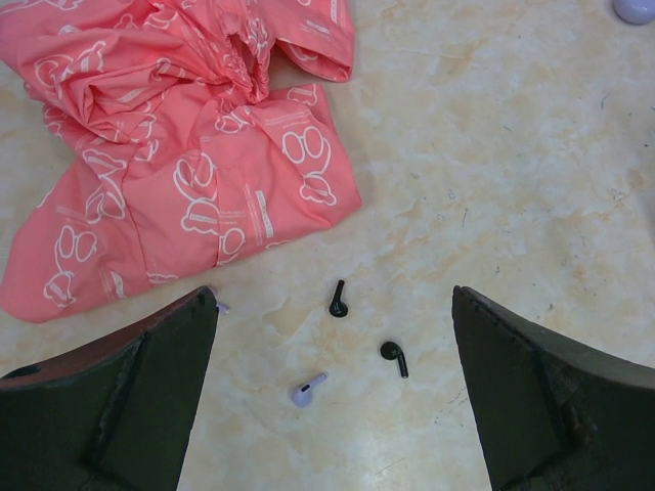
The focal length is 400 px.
Measured from the fingertips, the pink cloth near (x=174, y=153) is 22 centimeters away.
The pale purple earbud near (x=306, y=389) lies ahead of the gripper tips, along the gripper axis, by 4 centimeters.
The lateral move that lines the hand up with the pale purple earbud near (x=306, y=389) is 2 centimeters left.
